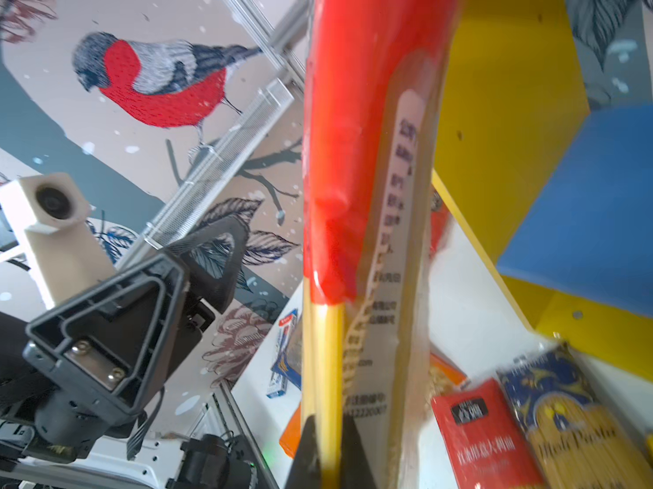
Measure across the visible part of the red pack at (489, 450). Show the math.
Physical size: about 8.0 cm
Edge pixels: (451, 463), (524, 439)
Size in the image = sqrt((524 - 451)^2 + (463 - 439)^2) = 77 px
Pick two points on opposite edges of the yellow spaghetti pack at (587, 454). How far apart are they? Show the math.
Physical size: about 7.7 cm
Edge pixels: (548, 482), (622, 431)
Size in the image = sqrt((622 - 548)^2 + (482 - 431)^2) = 90 px
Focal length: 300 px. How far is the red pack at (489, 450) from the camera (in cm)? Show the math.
Distance = focal length * physical size / size in the image = 300 * 8.0 / 77 = 31.2 cm
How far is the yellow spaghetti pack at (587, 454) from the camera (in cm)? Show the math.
Distance = focal length * physical size / size in the image = 300 * 7.7 / 90 = 25.7 cm
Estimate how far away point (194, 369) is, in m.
0.78
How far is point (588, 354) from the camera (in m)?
0.32
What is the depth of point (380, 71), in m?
0.06
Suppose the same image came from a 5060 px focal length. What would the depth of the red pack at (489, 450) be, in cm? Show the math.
Distance = focal length * physical size / size in the image = 5060 * 8.0 / 77 = 525.7 cm
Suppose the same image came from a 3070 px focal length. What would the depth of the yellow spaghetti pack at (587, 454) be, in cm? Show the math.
Distance = focal length * physical size / size in the image = 3070 * 7.7 / 90 = 262.7 cm
